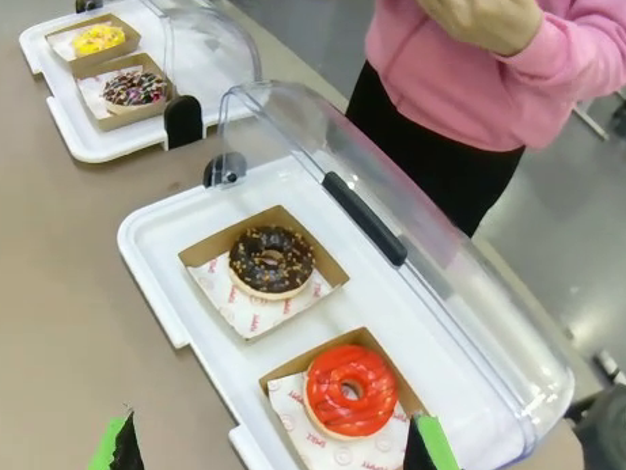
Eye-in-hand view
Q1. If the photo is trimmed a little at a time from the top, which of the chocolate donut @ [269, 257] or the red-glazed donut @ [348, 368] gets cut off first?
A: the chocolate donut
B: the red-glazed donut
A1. A: the chocolate donut

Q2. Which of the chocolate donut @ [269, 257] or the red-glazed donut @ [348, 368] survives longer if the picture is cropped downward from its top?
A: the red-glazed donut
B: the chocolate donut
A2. A: the red-glazed donut

